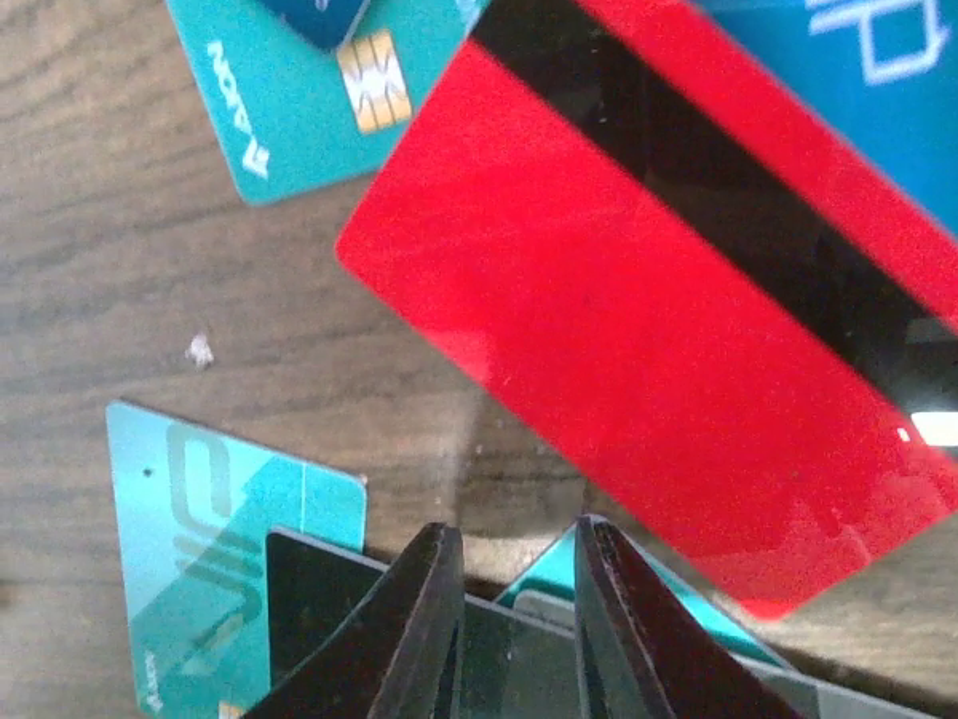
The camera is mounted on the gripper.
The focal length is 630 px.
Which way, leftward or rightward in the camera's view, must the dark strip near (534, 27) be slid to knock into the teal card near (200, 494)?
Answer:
leftward
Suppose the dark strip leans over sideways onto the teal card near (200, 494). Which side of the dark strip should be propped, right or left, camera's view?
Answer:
left
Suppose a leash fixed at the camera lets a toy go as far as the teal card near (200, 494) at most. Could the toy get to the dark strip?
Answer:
yes
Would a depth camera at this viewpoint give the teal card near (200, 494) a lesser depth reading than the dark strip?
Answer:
no
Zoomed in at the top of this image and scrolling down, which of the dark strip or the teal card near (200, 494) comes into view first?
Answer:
the dark strip
